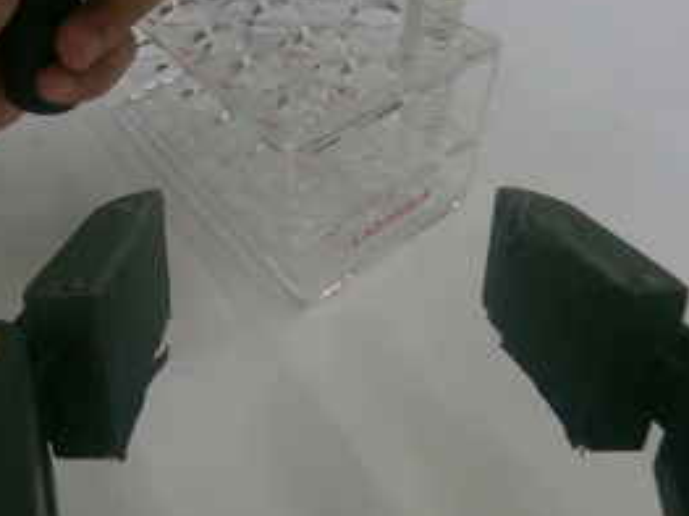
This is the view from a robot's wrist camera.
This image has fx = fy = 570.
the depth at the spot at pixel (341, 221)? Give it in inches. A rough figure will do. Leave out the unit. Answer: 7
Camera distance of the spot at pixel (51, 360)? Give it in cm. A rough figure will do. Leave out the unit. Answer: 7
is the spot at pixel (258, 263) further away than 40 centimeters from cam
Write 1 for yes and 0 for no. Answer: 0
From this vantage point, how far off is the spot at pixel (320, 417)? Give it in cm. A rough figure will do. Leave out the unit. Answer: 18
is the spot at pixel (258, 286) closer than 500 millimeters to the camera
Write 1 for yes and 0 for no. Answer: 1
